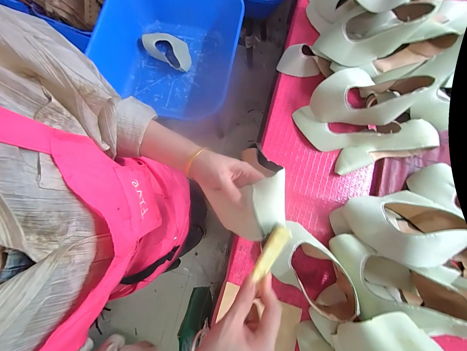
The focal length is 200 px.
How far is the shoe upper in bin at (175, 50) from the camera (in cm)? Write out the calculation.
Endpoints: (141, 36), (191, 63)
Real span ≈ 24.4 cm
Span in the image = √((191 − 141)² + (63 − 36)²) = 57 px
Depth = focal length × real span / span in the image = 200 × 24.4 / 57 = 85.6 cm
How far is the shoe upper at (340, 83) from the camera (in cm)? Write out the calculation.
Endpoints: (312, 93), (417, 101)
Real span ≈ 26.3 cm
Span in the image = √((417 − 312)² + (101 − 93)²) = 105 px
Depth = focal length × real span / span in the image = 200 × 26.3 / 105 = 50.1 cm
